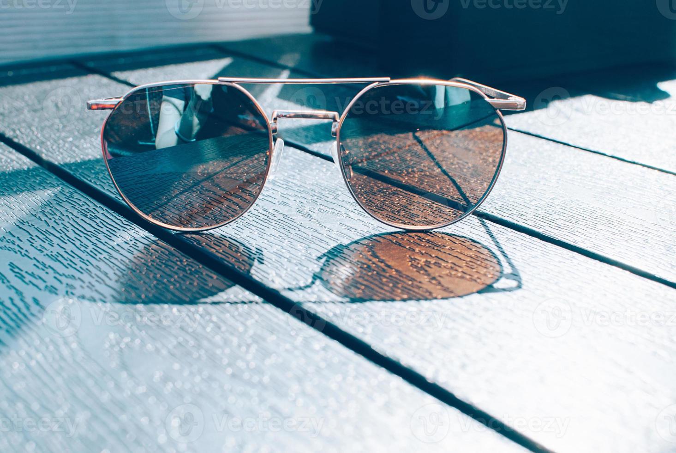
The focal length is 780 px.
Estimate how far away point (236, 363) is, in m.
0.184
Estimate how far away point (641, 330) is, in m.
0.199
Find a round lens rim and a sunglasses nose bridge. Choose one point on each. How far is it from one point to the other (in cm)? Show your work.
Round lens rim: at (187, 82), depth ≈ 24.5 cm
Sunglasses nose bridge: at (305, 116), depth ≈ 24.9 cm
Offset across the image ≈ 3.9 cm
Depth offset = 24.9 − 24.5 = 0.4 cm
Total distance = √(offset across the image² + depth offset²) = √(3.9² + 0.4²) = 3.9 cm
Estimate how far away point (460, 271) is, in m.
0.219
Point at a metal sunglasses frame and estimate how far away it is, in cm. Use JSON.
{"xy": [320, 114], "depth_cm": 25.1}
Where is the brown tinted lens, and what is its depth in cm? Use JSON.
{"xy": [188, 152], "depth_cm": 24.9}
